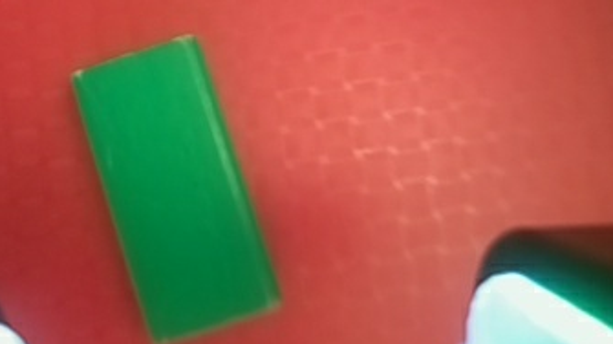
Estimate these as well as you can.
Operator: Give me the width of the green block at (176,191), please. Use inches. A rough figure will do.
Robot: 1 inch.
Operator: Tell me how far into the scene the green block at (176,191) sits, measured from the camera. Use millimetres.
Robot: 130 millimetres.
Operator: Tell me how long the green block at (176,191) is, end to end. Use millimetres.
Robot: 62 millimetres.
